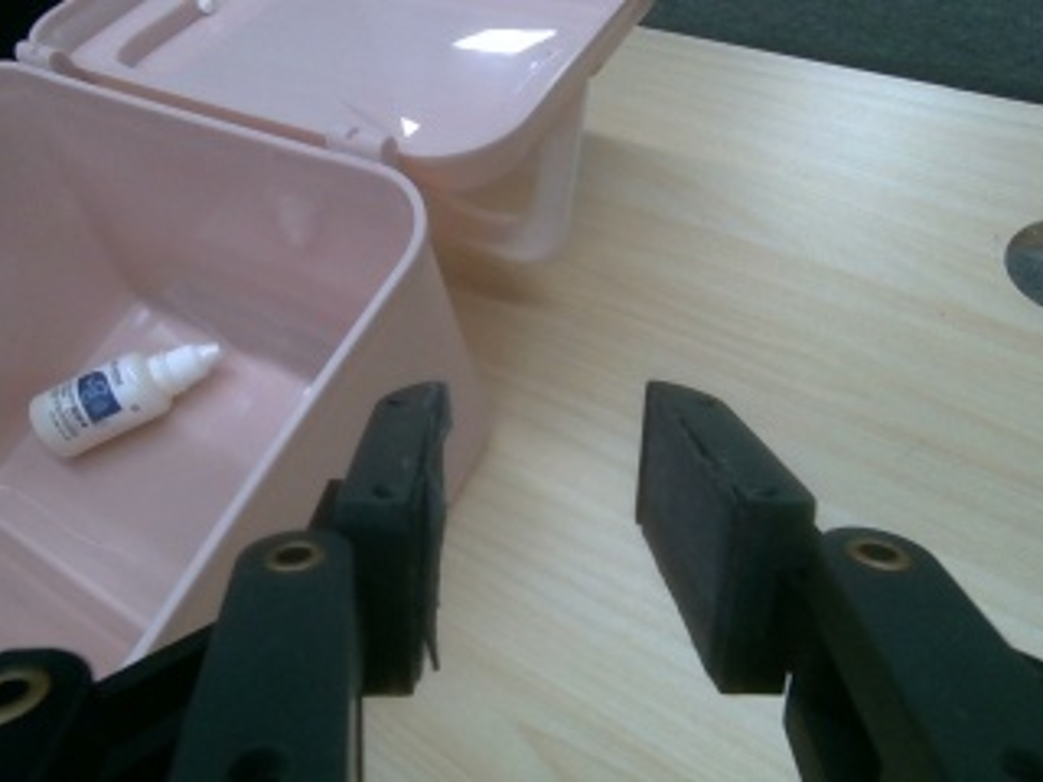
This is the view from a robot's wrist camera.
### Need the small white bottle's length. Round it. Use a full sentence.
From one end to the other, the small white bottle is roughly 8 centimetres.

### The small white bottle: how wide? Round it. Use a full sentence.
From the image, the width of the small white bottle is estimated at 3 centimetres.

